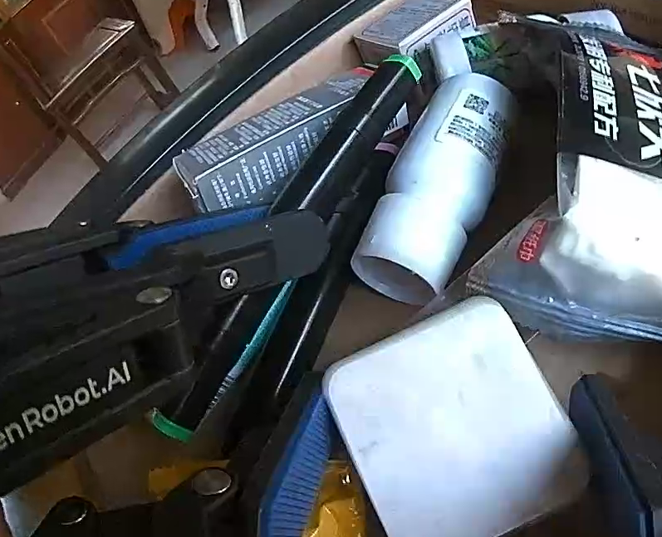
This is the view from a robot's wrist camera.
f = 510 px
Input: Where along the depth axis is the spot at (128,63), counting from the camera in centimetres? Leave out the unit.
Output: 167.7
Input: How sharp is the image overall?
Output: It is somewhat soft and grainy, though larger printed text can still be made out.
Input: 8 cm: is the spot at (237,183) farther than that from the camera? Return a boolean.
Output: True
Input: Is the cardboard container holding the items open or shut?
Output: It is open.
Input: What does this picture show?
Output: Black robot grippers with blue pads reach into a cardboard box of assorted items, including a white rounded-square object, a white bottle, dark pens or markers, small boxes and plastic packets.
